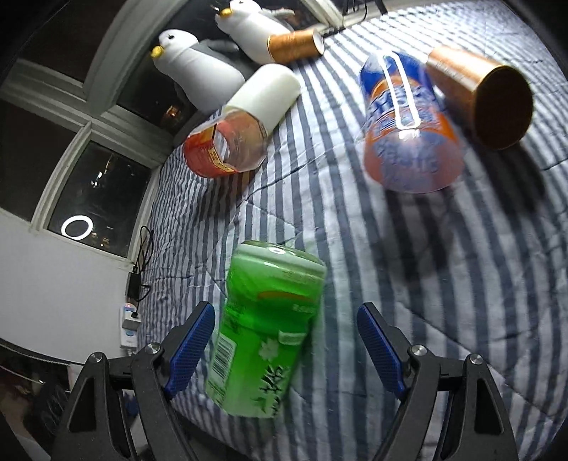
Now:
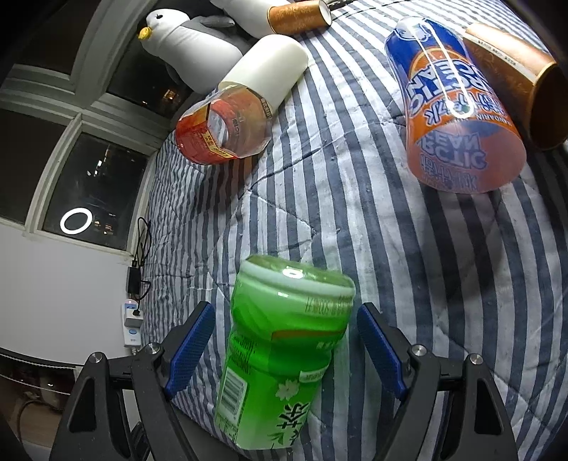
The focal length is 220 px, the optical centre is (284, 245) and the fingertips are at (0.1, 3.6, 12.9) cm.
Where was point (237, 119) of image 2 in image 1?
[238, 139]
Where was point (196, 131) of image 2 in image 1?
[203, 147]
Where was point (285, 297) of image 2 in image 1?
[269, 265]
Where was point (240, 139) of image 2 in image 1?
[240, 156]
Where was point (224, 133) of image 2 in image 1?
[226, 150]
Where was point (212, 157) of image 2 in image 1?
[216, 170]
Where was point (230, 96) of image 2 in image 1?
[232, 118]
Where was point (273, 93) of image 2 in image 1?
[269, 117]
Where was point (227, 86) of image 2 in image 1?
[231, 110]
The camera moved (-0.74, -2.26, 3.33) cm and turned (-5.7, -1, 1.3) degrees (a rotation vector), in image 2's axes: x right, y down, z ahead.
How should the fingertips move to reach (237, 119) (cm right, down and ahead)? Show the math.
Match in image 1: (238, 139)
Lens distortion: too large to triangulate
Depth ≈ 18.8 cm
Right of the camera ≈ -4.7 cm
Down from the camera ≈ -12.5 cm
From the fingertips = (right, down, depth) - fingertips = (-4.7, -12.5, 18.8) - (0.1, 3.6, 12.9) = (-4.8, -16.1, 5.9) cm
If I closed now, would that point be between the fingertips? no
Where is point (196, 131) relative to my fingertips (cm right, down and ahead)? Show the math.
Match in image 1: (203, 147)
Lens distortion: too large to triangulate
Depth ≈ 18.5 cm
Right of the camera ≈ -8.8 cm
Down from the camera ≈ -11.4 cm
From the fingertips = (right, down, depth) - fingertips = (-8.8, -11.4, 18.5) - (0.1, 3.6, 12.9) = (-8.9, -15.0, 5.6) cm
If I closed now, would that point be between the fingertips? no
